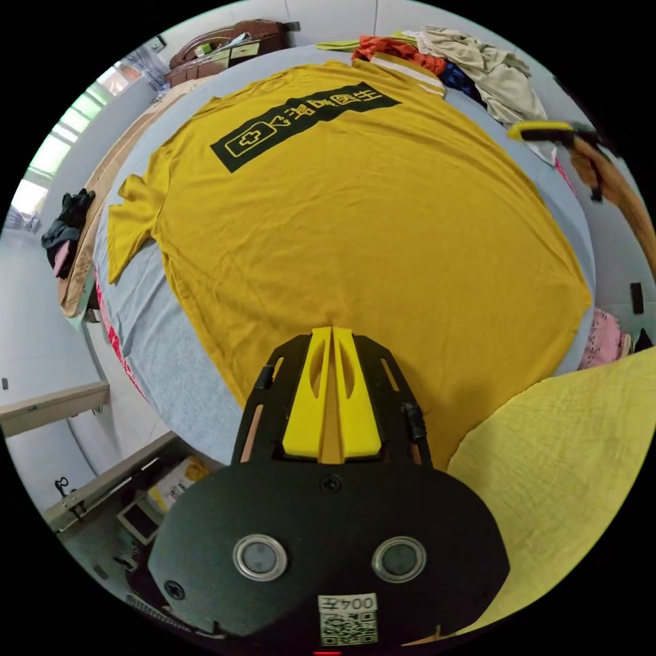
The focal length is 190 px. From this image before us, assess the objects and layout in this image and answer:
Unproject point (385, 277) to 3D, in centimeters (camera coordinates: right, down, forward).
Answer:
(6.4, -6.9, 22.0)

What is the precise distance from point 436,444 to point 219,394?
0.317 meters

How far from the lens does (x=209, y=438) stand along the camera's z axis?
23.4cm

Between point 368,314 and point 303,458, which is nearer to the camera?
point 303,458

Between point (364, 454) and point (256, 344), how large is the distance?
0.196 metres

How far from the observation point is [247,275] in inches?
8.66

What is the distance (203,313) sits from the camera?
22.4cm

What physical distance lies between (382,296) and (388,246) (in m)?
0.064

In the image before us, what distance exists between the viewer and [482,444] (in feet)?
0.723

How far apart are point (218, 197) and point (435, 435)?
47.5cm

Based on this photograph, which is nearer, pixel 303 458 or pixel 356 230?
pixel 303 458

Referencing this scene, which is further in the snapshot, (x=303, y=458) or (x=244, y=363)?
(x=244, y=363)

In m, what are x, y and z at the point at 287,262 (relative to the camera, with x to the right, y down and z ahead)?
(-0.054, -0.087, 0.220)

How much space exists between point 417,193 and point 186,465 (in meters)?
2.176

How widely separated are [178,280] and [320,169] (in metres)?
0.258

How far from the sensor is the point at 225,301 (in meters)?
0.222

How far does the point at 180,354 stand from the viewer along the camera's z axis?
0.750 feet

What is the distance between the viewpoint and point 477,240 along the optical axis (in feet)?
0.702

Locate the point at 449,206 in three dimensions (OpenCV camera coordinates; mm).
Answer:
(172, -187, 212)

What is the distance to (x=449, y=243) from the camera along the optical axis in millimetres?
216

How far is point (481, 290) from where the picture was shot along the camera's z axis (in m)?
0.219
